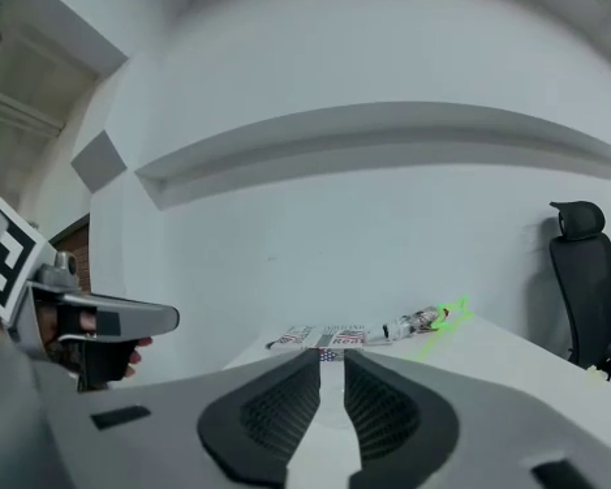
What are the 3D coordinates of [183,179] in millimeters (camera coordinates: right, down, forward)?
(-594, -315, 871)

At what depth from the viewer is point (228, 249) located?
779mm

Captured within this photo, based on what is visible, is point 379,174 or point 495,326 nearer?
point 495,326

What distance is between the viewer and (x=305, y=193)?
0.731 metres

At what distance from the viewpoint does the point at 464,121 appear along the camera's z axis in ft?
1.842

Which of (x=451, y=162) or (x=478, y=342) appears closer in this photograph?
(x=478, y=342)

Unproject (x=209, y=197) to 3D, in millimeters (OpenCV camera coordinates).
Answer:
(-423, -206, 825)

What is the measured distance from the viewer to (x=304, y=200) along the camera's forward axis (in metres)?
0.729

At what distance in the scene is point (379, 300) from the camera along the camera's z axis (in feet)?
2.087

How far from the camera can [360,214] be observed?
2.230 ft

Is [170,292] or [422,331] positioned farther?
[170,292]

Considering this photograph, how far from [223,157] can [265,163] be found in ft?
0.665

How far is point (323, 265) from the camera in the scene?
68.9cm

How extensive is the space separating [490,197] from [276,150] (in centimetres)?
88.8

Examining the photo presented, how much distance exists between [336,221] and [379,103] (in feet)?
1.396

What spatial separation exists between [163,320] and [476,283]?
0.867m

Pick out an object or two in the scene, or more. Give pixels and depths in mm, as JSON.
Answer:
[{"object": "star stick", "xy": [450, 316], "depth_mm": 557}]

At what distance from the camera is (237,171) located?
0.805 meters
